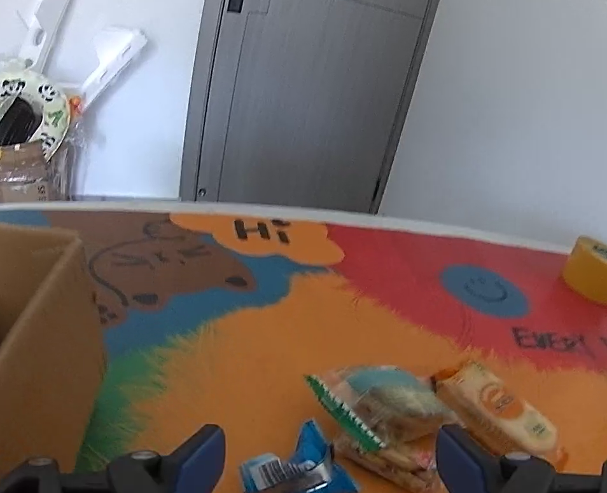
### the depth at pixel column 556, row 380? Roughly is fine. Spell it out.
thirty-two centimetres

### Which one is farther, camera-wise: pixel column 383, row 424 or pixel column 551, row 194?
pixel column 551, row 194

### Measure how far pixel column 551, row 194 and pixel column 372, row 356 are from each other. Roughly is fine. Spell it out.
ninety-four centimetres

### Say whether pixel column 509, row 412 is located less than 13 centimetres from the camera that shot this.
nope

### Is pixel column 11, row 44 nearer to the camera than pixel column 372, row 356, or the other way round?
pixel column 372, row 356

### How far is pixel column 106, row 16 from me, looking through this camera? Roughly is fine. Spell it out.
one hundred forty-five centimetres

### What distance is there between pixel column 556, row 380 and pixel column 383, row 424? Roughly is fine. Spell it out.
nineteen centimetres

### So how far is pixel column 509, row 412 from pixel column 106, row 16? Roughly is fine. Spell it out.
one hundred seventy-three centimetres

